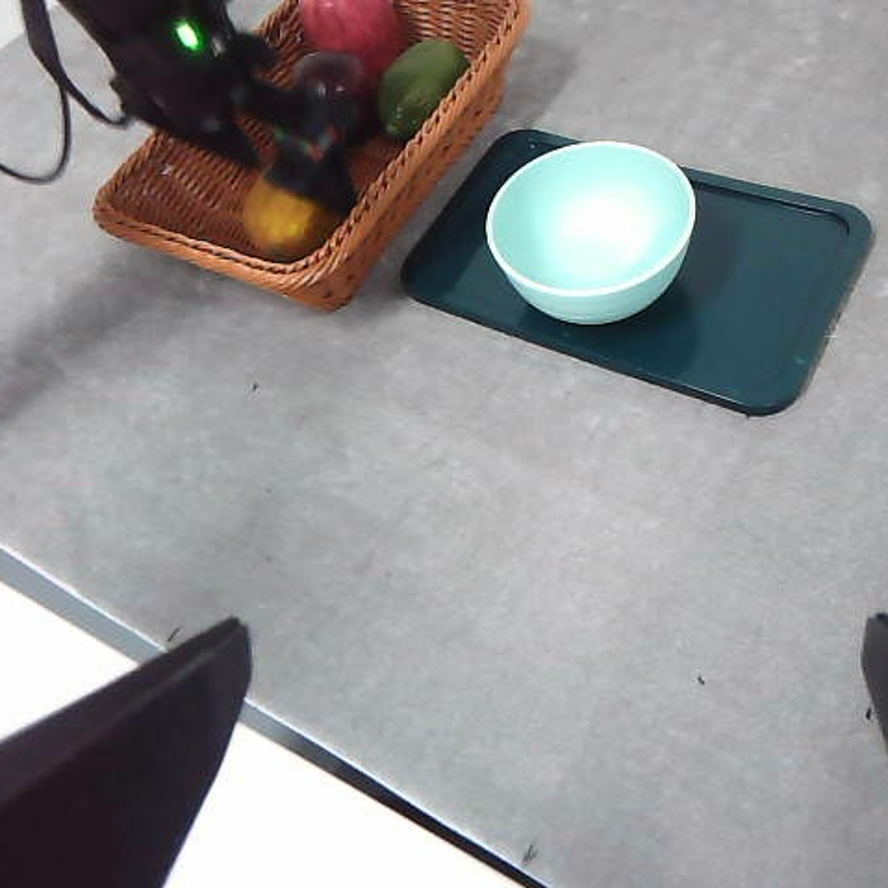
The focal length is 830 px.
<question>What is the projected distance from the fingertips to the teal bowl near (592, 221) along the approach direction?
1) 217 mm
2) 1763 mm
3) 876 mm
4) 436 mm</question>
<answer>4) 436 mm</answer>
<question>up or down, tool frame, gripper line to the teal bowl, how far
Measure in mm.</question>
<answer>11 mm up</answer>
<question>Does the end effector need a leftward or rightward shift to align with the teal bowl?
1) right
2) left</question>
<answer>1) right</answer>
